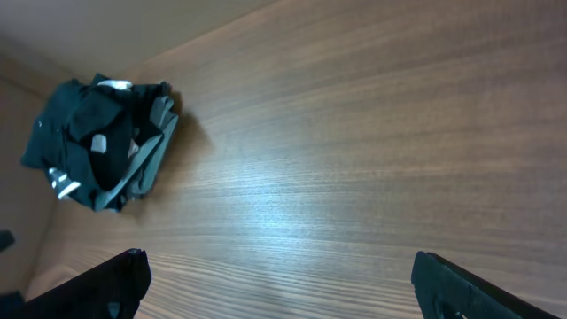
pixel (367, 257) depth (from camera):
0.339 m
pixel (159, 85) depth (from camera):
0.623 m
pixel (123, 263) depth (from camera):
0.081 m
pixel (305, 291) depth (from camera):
0.364 m
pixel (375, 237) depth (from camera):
0.341 m
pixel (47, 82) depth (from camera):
0.832 m
